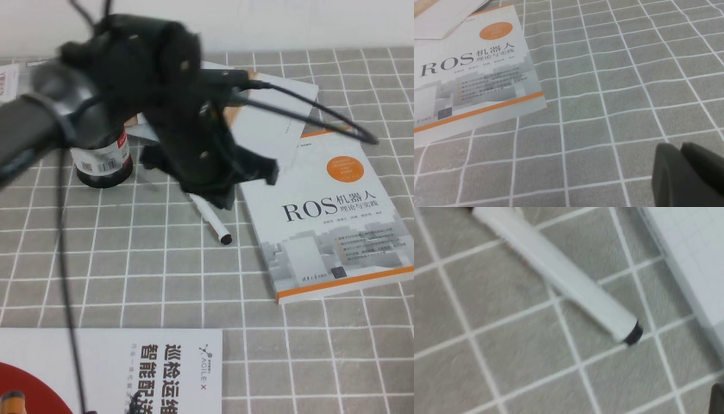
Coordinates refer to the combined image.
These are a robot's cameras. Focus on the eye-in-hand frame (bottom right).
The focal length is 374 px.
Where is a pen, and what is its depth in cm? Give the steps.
Position in the image: (557, 272)
Edges: (531, 265), (551, 243)
Size in the image = sqrt((551 - 531)**2 + (265 - 243)**2) = 30 px
Physical size ~ 1.5 cm
Depth = focal length * physical size / size in the image = 374 * 1.5 / 30 = 18.7 cm
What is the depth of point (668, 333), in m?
0.220
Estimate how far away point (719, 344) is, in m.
0.214
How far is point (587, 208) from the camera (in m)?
0.205
